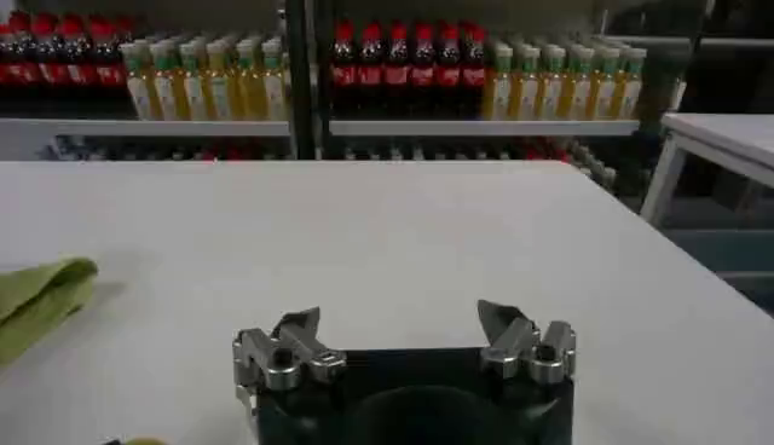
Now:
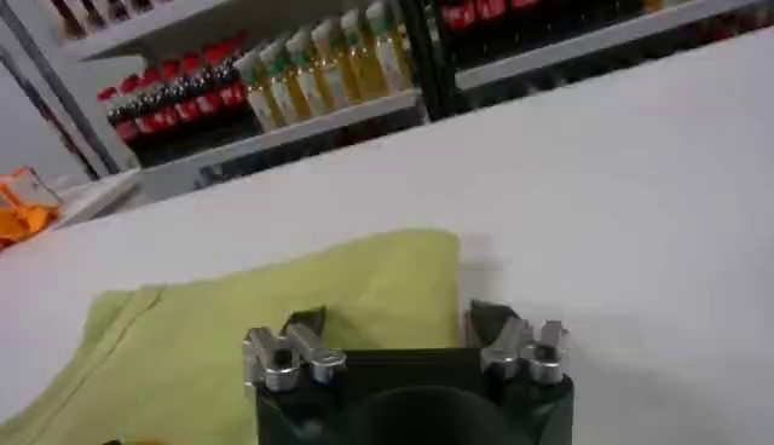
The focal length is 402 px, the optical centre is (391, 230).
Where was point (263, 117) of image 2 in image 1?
[140, 105]
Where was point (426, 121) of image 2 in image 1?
[295, 153]
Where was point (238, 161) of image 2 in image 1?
[103, 139]
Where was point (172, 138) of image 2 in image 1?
[28, 95]
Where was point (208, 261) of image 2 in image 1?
[26, 229]
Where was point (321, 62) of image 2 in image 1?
[211, 73]
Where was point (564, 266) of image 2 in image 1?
[288, 281]
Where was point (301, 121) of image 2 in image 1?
[179, 120]
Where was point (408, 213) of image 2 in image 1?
[213, 226]
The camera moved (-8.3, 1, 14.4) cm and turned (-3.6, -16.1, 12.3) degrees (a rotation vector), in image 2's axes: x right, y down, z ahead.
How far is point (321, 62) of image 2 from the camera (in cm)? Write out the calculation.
Same point in image 1: (211, 73)
Lens distortion: small
Without the rotation = (211, 73) rotated by (3.6, 16.1, -12.3) degrees = (302, 87)
Parallax in y = 87 − 62 = 25 px
Pixels from centre = 87 − 230 = -143 px
Depth = (focal length × move down − pixels from centre × move ahead) ÷ parallax = (402 × 1 − (-143) × 14.4) ÷ 25 = (402 − (-2059.2)) ÷ 25 = 2461.2 ÷ 25 = 98.4 cm
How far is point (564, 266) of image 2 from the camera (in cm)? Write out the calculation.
Same point in image 1: (288, 281)
Lens distortion: small
Without the rotation = (288, 281) rotated by (3.6, 16.1, -12.3) degrees = (413, 263)
Parallax in x = 413 − 564 = -151 px
Pixels from centre = 413 − 391 = 22 px
Depth = (focal length × move right − pixels from centre × move ahead) ÷ parallax = (402 × (-8.3) − 22 × 14.4) ÷ (-151) = (-3336.6 − 316.8) ÷ (-151) = -3653.4 ÷ (-151) = 24.2 cm
